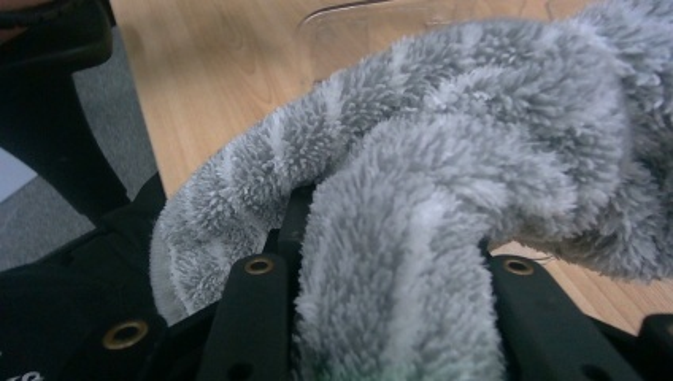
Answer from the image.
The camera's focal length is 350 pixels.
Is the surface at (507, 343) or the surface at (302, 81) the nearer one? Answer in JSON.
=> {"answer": "surface at (507, 343)"}
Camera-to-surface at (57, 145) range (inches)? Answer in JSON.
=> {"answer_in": 14.1}
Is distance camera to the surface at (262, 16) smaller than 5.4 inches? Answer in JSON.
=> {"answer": false}
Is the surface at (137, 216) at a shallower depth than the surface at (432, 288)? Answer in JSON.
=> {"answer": false}
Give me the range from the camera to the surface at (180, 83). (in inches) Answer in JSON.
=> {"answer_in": 12.0}
